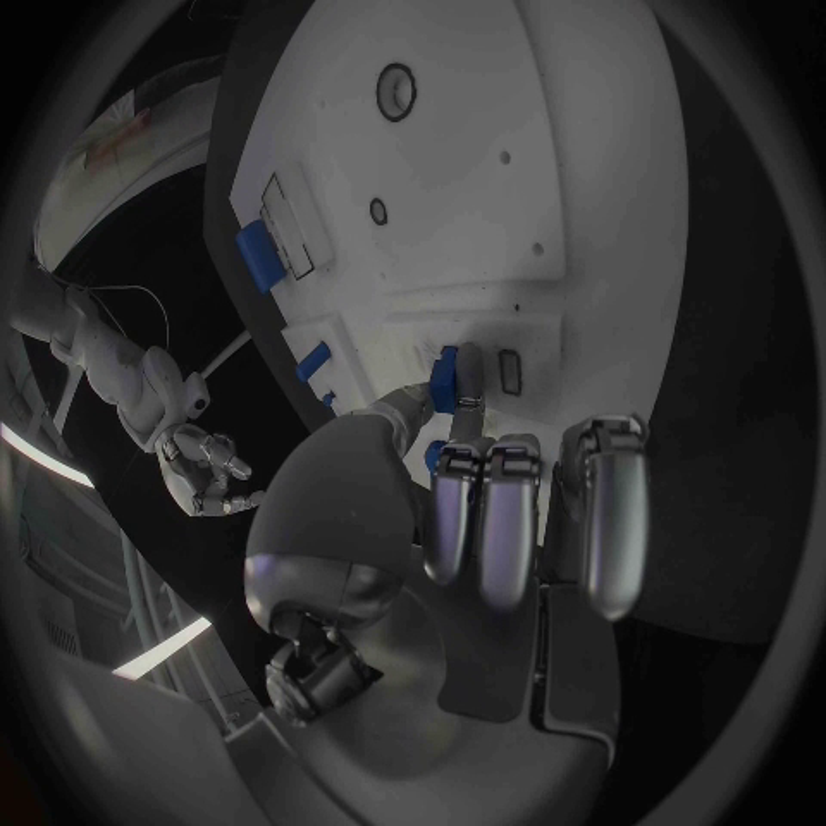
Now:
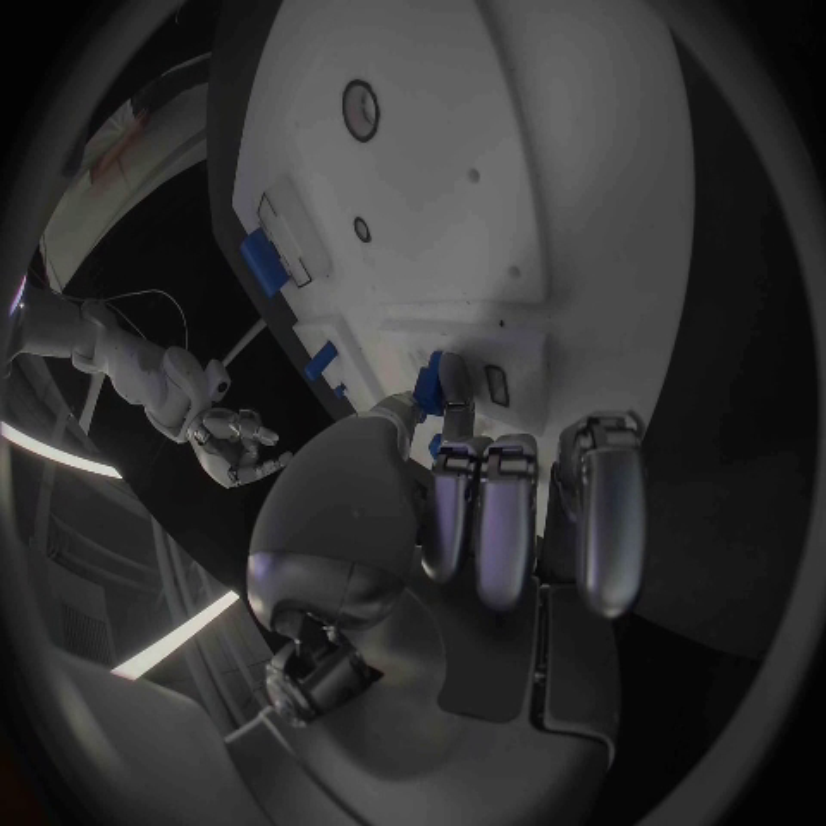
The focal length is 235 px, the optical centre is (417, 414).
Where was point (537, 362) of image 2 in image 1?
[554, 342]
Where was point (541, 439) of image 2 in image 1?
[548, 432]
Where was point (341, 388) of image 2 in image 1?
[330, 396]
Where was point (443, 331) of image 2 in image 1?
[455, 318]
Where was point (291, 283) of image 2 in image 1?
[288, 277]
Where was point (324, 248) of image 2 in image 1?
[328, 239]
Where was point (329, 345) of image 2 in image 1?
[322, 345]
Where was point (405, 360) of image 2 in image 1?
[409, 355]
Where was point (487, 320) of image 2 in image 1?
[503, 305]
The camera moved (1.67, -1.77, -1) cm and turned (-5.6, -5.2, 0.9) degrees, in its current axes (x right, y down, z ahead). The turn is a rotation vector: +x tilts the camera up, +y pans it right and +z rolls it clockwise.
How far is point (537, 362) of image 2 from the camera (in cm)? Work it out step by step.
In image 1: (554, 342)
Lens distortion: too large to triangulate
Depth ≈ 9.5 cm
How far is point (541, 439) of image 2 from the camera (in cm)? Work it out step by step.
In image 1: (548, 432)
Lens distortion: too large to triangulate
Depth ≈ 13.6 cm
